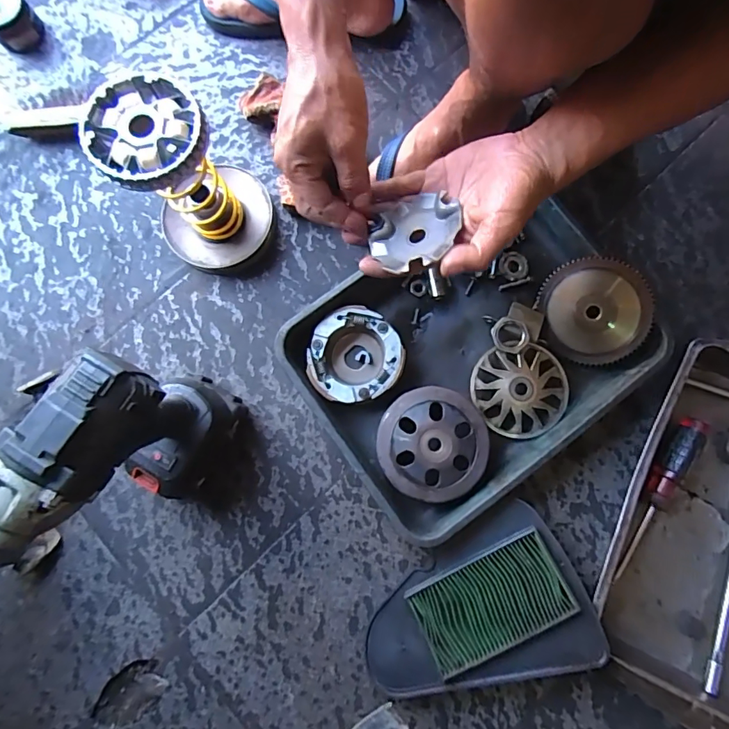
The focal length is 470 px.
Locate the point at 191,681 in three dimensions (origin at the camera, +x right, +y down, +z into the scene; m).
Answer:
(-0.174, 0.318, 0.508)

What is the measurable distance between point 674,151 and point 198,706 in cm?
82.4

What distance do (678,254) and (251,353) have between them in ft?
1.705

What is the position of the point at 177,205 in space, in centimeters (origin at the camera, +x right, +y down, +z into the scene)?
(-20.0, -17.3, 49.5)

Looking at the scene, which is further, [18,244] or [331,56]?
[18,244]

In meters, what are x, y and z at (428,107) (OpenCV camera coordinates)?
(0.083, -0.332, 0.570)

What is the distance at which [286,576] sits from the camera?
1.692ft

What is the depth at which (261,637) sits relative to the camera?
0.509 meters

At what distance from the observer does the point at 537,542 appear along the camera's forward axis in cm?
46.7

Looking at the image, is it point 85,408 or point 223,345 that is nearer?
point 85,408

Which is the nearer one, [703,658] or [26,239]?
[703,658]

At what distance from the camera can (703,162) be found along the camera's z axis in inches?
21.75

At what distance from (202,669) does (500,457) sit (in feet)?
1.231

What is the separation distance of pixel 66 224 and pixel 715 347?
0.754 metres

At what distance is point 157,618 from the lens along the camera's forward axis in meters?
0.515

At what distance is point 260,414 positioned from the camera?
535mm

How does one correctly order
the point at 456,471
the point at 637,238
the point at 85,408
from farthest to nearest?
the point at 637,238
the point at 456,471
the point at 85,408

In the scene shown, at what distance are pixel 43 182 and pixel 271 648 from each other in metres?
0.601

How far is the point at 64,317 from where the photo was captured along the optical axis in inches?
21.82

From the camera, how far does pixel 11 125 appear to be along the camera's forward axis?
0.578 m

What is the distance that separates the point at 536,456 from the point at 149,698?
1.517 feet

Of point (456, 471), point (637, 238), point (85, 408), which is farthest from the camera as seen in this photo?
point (637, 238)

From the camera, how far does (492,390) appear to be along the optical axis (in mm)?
509
